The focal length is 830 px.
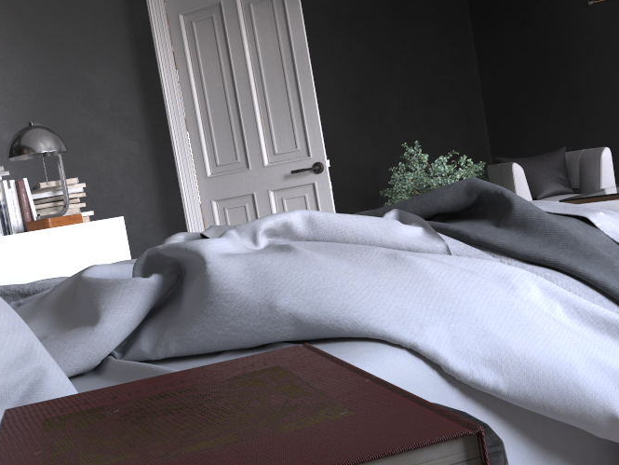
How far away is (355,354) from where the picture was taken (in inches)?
54.7

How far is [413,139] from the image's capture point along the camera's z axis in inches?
312

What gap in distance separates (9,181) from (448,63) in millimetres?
5111

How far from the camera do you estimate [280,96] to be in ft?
18.4

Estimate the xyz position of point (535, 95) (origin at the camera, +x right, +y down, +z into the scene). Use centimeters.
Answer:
(230, -139, 845)

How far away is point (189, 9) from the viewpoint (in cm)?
584

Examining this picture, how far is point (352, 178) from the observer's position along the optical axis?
7.25m

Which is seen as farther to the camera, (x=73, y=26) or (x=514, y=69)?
(x=514, y=69)

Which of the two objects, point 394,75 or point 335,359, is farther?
point 394,75

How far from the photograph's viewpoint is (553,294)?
1685 mm

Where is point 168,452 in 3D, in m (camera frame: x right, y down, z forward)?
(-0.09, 0.13, 0.50)

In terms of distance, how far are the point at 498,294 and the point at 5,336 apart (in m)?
0.92

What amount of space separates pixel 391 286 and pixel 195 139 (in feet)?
15.1

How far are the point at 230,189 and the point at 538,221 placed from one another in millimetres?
4105

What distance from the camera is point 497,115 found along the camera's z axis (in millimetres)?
8778

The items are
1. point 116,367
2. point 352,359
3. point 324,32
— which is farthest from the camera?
point 324,32

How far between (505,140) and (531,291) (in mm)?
7347

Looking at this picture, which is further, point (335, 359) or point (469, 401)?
point (469, 401)

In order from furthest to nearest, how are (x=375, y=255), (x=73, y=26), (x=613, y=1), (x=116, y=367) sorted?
1. (x=613, y=1)
2. (x=73, y=26)
3. (x=375, y=255)
4. (x=116, y=367)

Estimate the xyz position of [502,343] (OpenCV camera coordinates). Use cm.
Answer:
(36, 21, 153)

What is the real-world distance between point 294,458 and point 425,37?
8119 mm

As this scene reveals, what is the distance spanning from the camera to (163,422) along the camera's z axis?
569mm

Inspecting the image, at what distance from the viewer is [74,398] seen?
702 millimetres
